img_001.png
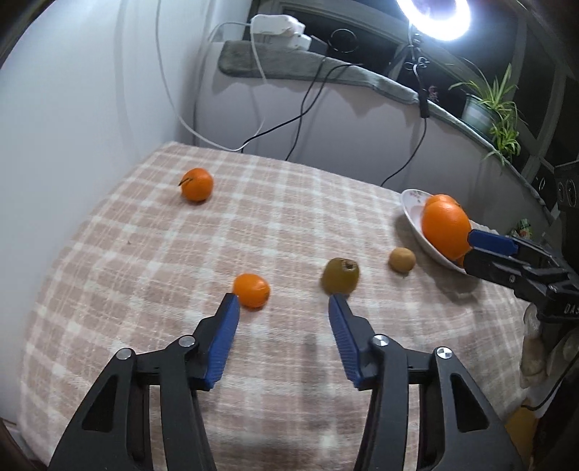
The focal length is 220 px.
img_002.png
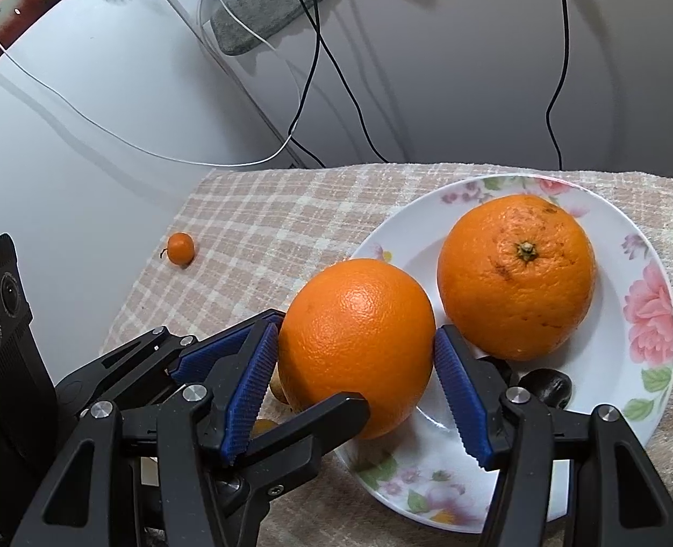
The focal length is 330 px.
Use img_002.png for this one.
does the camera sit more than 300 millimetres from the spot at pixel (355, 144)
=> Yes.
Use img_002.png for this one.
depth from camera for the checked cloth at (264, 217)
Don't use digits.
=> Three hundred twenty-four millimetres.
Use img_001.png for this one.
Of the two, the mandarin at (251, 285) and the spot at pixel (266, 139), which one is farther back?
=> The spot at pixel (266, 139).
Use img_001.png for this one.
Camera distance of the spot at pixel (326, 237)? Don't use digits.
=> Two hundred thirty-seven millimetres.
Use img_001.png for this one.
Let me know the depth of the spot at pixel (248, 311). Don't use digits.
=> One hundred fifty-eight millimetres.
